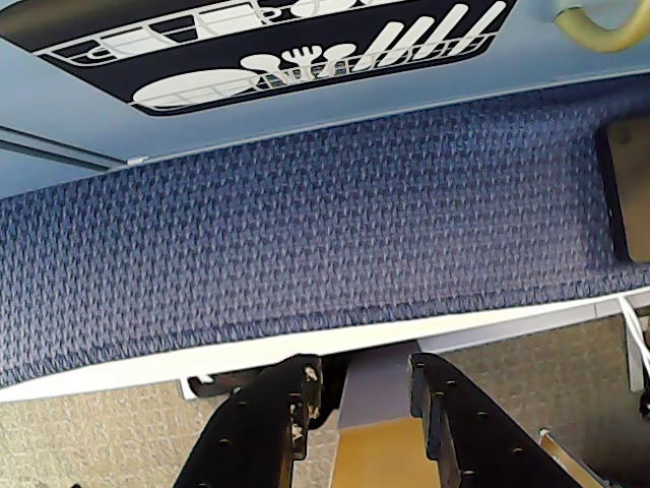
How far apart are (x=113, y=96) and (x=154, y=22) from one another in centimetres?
7.3

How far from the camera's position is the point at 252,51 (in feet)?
0.817

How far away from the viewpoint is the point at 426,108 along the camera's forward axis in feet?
1.240

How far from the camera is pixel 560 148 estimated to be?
1.250 ft

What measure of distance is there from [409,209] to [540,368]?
0.430 meters

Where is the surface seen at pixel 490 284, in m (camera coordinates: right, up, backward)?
(0.084, -0.026, -0.393)

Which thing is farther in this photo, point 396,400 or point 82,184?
point 396,400

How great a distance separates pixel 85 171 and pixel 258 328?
0.458ft

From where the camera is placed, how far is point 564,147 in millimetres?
381

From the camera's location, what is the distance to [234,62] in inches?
10.17

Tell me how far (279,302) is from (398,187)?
0.099 meters

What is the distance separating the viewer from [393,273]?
394mm

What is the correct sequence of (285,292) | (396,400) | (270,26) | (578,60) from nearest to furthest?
1. (270,26)
2. (578,60)
3. (285,292)
4. (396,400)

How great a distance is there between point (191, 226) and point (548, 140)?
0.711 feet

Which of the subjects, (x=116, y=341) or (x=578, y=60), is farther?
(x=116, y=341)

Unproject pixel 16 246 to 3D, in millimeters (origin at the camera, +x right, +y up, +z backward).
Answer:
(-208, -4, -404)

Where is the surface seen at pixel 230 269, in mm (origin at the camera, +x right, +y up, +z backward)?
(-71, -17, -400)

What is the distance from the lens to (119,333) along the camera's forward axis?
41.2 cm

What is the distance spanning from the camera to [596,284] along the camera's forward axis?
392mm

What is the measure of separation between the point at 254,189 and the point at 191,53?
0.512 ft

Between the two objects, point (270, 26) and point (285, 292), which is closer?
point (270, 26)

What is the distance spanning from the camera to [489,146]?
38.2 cm

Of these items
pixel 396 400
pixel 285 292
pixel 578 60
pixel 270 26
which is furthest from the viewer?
pixel 396 400
